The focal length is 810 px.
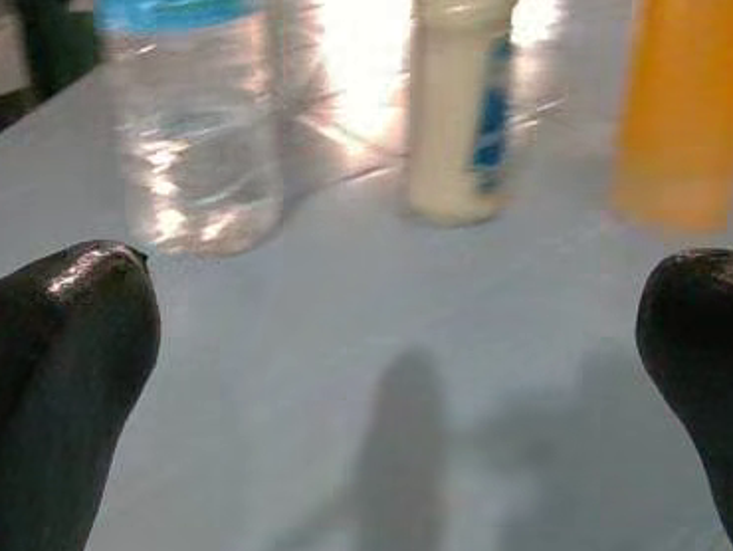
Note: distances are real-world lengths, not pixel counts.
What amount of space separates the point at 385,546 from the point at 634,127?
224mm

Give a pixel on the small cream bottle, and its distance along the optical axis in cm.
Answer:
(466,64), 31.8 cm

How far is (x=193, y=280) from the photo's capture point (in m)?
0.32

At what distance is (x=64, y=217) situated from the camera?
0.37m

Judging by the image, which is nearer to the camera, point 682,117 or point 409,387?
point 409,387

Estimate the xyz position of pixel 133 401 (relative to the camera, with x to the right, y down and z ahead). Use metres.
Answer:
(-0.028, 0.015, 0.098)

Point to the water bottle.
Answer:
(173, 22)

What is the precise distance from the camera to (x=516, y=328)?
29.2cm

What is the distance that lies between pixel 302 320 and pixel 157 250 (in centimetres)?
8.0

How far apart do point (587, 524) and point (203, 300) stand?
16.0cm

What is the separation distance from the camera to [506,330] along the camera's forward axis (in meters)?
0.29

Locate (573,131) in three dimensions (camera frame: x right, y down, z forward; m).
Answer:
(0.115, -0.080, 0.451)

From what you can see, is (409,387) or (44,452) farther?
(409,387)

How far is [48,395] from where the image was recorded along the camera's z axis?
7.0 cm

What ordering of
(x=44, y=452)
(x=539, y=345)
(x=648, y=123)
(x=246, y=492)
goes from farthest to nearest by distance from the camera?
(x=648, y=123) > (x=539, y=345) > (x=246, y=492) > (x=44, y=452)

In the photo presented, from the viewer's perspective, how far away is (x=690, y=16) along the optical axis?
0.31 metres

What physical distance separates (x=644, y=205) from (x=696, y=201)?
2.1 cm

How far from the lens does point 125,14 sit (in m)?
0.28

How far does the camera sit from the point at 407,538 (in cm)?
21.4
